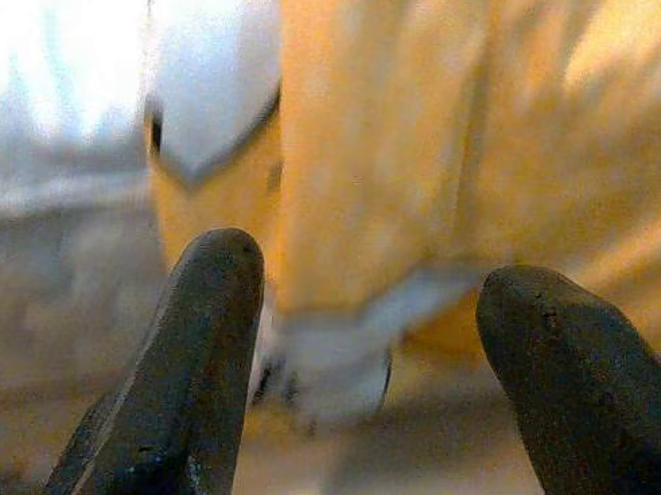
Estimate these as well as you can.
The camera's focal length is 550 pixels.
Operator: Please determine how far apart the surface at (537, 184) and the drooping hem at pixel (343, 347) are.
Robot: It's about 0.139 m.
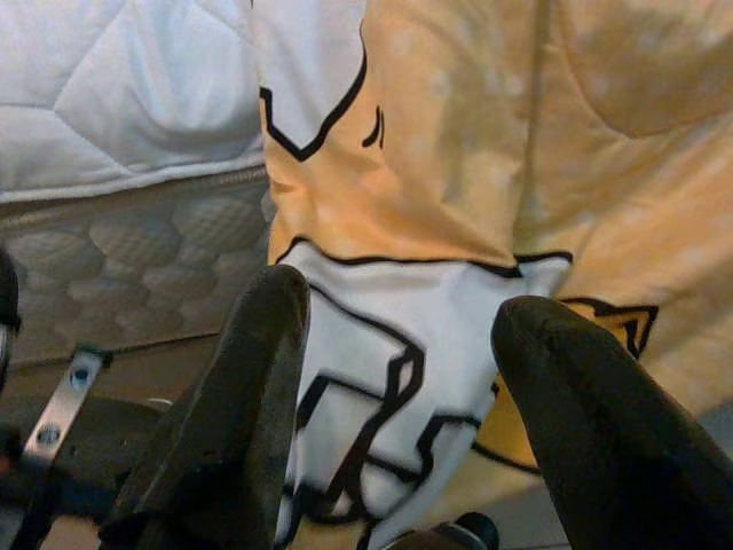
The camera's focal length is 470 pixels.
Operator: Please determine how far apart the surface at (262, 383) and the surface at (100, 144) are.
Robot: It's about 0.293 m.
